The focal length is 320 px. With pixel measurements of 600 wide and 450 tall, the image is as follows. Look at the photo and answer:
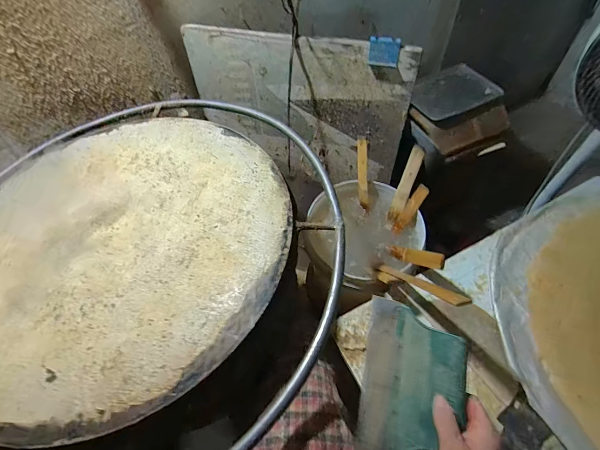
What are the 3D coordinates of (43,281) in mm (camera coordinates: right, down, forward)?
(-419, 92, 524)

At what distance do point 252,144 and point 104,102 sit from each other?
51.6cm

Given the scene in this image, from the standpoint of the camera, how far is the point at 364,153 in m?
0.808

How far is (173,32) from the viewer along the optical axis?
85.2 cm

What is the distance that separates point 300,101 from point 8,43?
671mm

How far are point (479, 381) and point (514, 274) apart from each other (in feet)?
0.732

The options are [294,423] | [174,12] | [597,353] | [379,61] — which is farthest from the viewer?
[174,12]

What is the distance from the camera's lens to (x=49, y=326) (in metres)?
0.485

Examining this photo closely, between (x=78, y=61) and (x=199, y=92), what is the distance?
296mm

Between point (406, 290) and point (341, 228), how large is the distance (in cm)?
22.8

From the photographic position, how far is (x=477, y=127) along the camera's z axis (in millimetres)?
1154

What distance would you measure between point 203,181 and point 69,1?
53.0cm

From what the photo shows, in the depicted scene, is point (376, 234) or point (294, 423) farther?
point (376, 234)

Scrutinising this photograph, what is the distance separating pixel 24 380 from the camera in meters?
0.447

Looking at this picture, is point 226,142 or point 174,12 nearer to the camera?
point 226,142

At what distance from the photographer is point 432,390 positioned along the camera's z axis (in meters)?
0.384

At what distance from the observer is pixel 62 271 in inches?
20.97

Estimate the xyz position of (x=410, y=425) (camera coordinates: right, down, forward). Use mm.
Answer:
(132, 240, 384)

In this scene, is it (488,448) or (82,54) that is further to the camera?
(82,54)

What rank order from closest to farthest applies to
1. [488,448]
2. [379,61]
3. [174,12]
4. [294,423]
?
[488,448], [294,423], [379,61], [174,12]

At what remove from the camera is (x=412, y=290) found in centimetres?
68.1

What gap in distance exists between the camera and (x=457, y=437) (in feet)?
1.106

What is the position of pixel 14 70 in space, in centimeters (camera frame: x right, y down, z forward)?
(-66.7, -36.1, 74.8)
